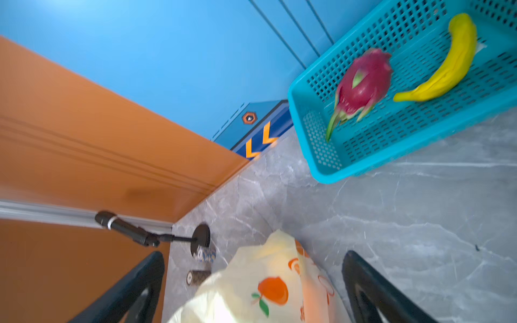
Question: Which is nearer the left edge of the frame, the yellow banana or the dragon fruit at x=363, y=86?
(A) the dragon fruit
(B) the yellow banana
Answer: A

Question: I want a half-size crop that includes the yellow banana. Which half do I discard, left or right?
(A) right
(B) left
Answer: B

